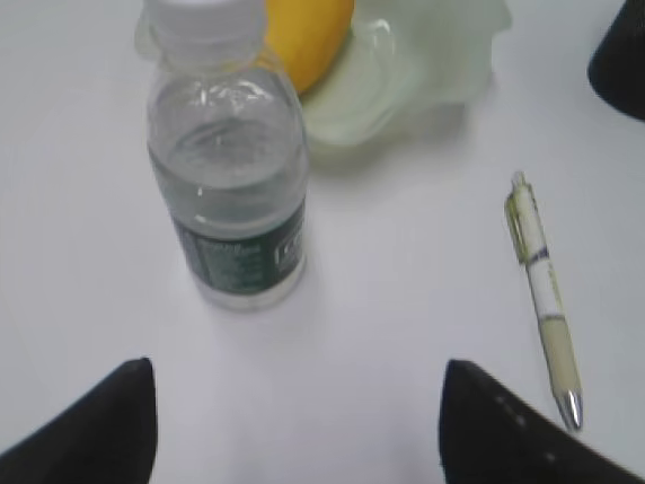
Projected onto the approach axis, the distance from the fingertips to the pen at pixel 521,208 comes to 191 mm.
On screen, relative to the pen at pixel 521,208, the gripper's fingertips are lower.
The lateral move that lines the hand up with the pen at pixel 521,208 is 124 mm to the right.
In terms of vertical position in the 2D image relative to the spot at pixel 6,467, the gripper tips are further up.
